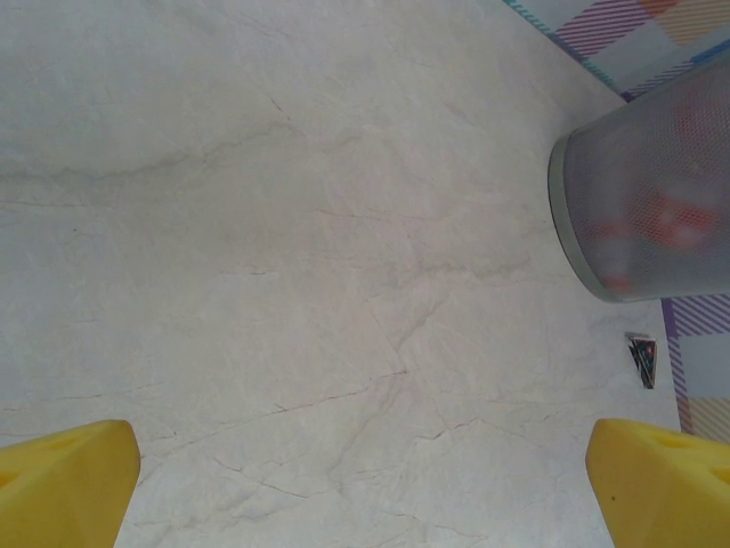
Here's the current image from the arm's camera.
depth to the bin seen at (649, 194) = 41.6 centimeters
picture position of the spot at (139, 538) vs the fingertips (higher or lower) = lower
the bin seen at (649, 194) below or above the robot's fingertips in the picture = above
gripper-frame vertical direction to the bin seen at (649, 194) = down
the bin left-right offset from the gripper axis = right 27.3 centimeters
